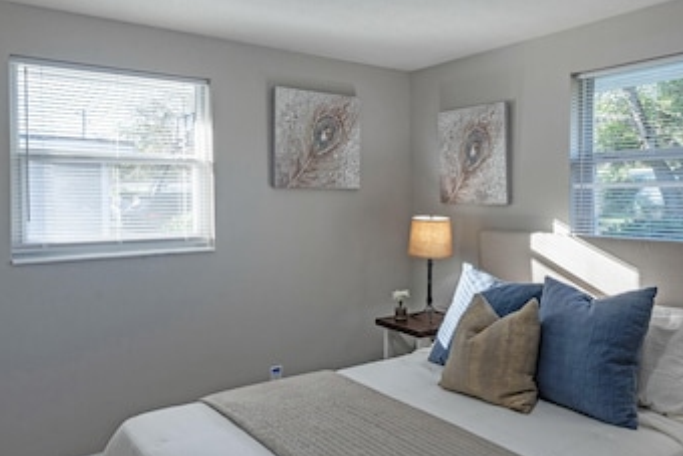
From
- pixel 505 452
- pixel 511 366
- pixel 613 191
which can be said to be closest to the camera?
pixel 505 452

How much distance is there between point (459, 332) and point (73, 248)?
2075 mm

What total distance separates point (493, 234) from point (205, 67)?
6.46 feet

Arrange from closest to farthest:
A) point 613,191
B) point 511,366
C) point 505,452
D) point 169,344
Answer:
point 505,452
point 511,366
point 613,191
point 169,344

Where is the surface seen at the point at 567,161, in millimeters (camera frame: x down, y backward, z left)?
(-372, -3214, -1273)

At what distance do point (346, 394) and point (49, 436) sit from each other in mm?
1694

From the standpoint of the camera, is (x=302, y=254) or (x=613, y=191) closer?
(x=613, y=191)

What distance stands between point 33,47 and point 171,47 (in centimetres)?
67

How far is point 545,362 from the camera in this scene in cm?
236

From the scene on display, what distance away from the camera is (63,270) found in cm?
332

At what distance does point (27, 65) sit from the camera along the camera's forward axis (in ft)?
10.6

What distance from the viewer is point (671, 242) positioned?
2627mm

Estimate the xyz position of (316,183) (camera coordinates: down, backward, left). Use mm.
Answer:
(-291, -4003, 144)

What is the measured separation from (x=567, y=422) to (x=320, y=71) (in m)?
2.76

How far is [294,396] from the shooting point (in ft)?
8.39

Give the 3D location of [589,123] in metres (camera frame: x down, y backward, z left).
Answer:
(-0.58, -3.16, -1.38)

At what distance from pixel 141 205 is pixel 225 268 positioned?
589 mm

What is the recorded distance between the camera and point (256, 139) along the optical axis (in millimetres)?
3812

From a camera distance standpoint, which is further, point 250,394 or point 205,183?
point 205,183

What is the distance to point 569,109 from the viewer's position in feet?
10.5

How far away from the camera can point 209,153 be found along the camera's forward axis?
368cm

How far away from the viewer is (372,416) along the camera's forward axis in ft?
7.59
